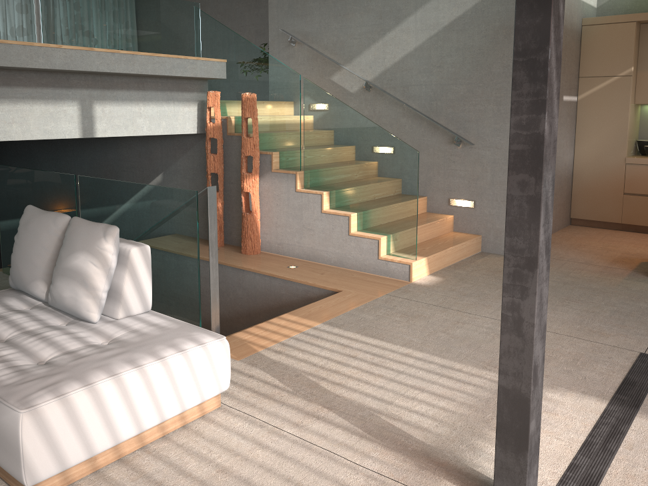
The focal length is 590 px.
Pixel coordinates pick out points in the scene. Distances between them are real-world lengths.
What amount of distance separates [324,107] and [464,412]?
3.33m

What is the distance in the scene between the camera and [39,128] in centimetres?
494

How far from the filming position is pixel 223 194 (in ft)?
20.6

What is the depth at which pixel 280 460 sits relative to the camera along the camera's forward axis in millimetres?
2568

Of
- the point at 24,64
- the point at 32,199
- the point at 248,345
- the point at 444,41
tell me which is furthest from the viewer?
the point at 444,41

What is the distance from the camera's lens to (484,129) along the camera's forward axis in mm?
5884

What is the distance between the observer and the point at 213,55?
625 cm

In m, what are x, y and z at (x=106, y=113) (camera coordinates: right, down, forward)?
(-2.01, -1.20, 5.38)

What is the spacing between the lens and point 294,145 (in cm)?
575

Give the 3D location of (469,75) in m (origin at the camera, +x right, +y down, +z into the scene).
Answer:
(1.48, -1.70, 5.87)

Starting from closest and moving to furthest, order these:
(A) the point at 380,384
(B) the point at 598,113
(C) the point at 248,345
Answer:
(A) the point at 380,384 < (C) the point at 248,345 < (B) the point at 598,113

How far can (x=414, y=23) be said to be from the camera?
242 inches

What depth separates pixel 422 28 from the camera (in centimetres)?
610

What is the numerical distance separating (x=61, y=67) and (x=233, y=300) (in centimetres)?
255

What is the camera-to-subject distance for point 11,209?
507 cm

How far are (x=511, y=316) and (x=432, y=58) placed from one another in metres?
4.60

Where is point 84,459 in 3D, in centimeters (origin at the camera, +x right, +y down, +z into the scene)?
(-93, 84, 238)

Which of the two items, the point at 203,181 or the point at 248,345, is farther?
the point at 203,181

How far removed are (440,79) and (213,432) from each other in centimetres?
453

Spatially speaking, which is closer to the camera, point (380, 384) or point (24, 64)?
point (380, 384)

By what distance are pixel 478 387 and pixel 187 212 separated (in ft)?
6.38

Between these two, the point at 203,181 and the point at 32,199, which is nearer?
the point at 32,199

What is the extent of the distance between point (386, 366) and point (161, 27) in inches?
158
